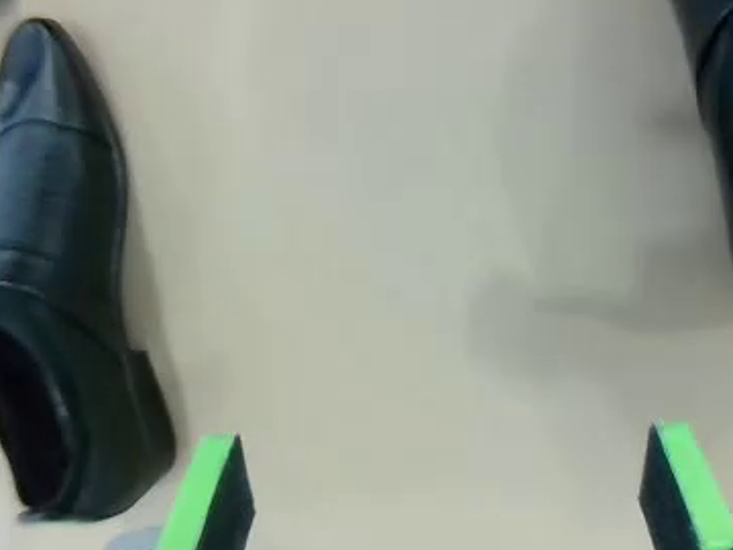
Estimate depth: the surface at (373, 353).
I'd estimate 365 mm.
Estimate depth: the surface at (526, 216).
I'd estimate 334 mm.
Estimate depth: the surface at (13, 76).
I'd estimate 374 mm.
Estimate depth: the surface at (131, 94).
I'd estimate 391 mm.
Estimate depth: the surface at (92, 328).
I'd estimate 350 mm.
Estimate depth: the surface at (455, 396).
I'd estimate 354 mm.
